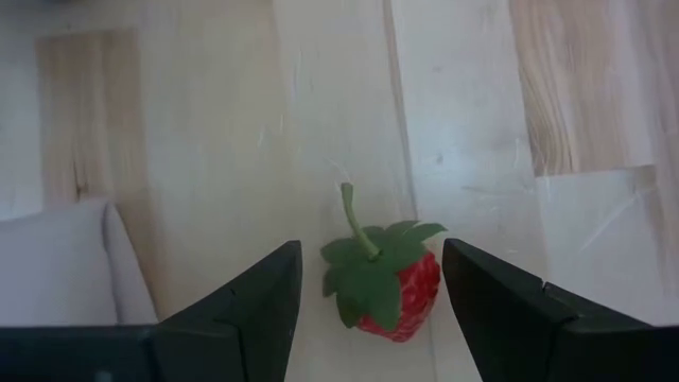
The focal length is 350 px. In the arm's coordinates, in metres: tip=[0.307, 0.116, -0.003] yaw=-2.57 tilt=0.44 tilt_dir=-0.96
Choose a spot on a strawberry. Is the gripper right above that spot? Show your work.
Strawberry: at (383, 275)
Where the gripper would land: (374, 251)
Offset right in the image: about 0.003 m
Offset up in the image: about -0.007 m
Image right, in the arm's axes = (cos(yaw), sin(yaw)) = (cos(-2.57), sin(-2.57)) = (-0.841, -0.541)
Image up, in the arm's axes = (-sin(yaw), cos(yaw)) = (0.541, -0.841)
Move = offset right * image right + offset up * image up = 0.003 * (-0.841, -0.541) + (-0.007) * (0.541, -0.841) = (-0.006, 0.004) m
New position = tip + move = (0.307, 0.116) + (-0.006, 0.004) = (0.301, 0.120) m
Length of the move = sqrt((-0.006)^2 + 0.004^2) = 0.007 m
Lined up (within 0.02 m)? 0.007 < 0.02, so yes
